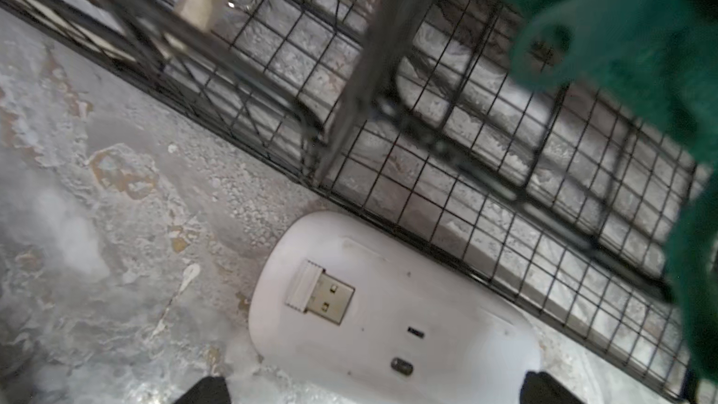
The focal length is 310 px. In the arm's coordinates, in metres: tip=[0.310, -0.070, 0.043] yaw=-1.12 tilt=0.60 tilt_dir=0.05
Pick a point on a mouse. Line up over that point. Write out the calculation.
Mouse: pixel (385, 328)
Going straight down, the gripper lands at: (370, 374)
Error right in the image ≈ 0.006 m
Error up in the image ≈ 0.014 m
Image right, in the arm's axes = (cos(yaw), sin(yaw)) = (cos(-1.12), sin(-1.12)) = (0.436, -0.900)
Image up, in the arm's axes = (-sin(yaw), cos(yaw)) = (0.900, 0.436)
Move = error right * image right + error up * image up = 0.006 * (0.436, -0.900) + 0.014 * (0.900, 0.436) = (0.015, 0.001) m
Target = tip + move = (0.310, -0.070) + (0.015, 0.001) = (0.325, -0.069) m
Length of the move = sqrt(0.015^2 + 0.001^2) = 0.015 m
Lined up already (within 0.02 m)? 0.015 < 0.02, so yes
